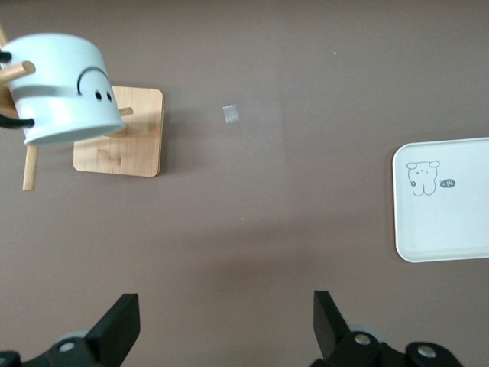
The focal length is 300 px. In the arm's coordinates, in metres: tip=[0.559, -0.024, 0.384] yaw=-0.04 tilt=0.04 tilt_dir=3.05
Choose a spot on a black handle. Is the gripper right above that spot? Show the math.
Black handle: at (8, 122)
Spot straight below the gripper: (250, 202)
Gap right in the picture ≈ -0.201 m
Gap up in the picture ≈ 0.113 m
Picture right, in the arm's axes = (cos(yaw), sin(yaw)) = (cos(-0.04), sin(-0.04)) = (0.999, -0.040)
Picture up, in the arm's axes = (-sin(yaw), cos(yaw)) = (0.040, 0.999)
Move = gap right · picture right + gap up · picture up = -0.201 · (0.999, -0.040) + 0.113 · (0.040, 0.999) = (-0.196, 0.121) m
Target = tip + move = (0.559, -0.024) + (-0.196, 0.121) = (0.363, 0.097) m
Length of the move = √((-0.196)² + 0.121²) = 0.230 m
Lined up (within 0.02 m)? 0.230 ≥ 0.02, so no
